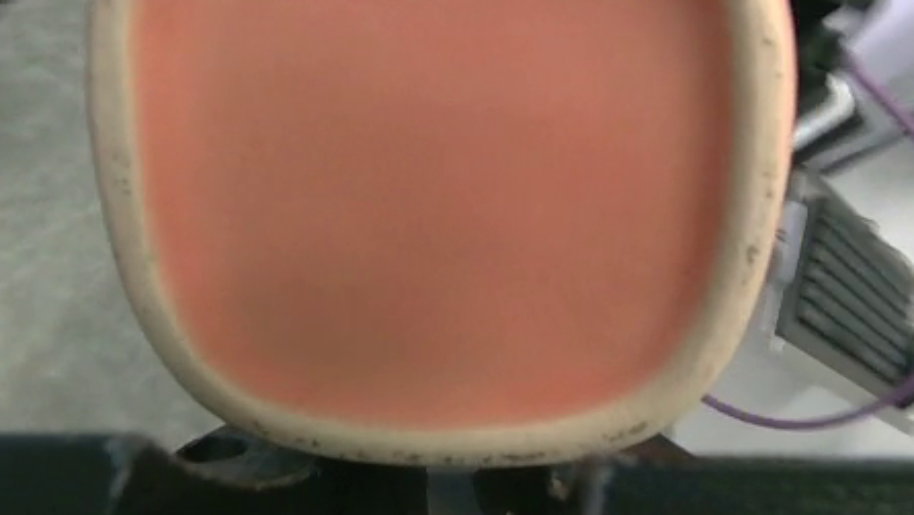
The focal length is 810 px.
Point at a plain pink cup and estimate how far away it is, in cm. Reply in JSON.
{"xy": [443, 52], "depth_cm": 6.6}
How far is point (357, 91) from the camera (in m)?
0.067
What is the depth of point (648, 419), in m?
0.073
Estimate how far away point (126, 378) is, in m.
0.533
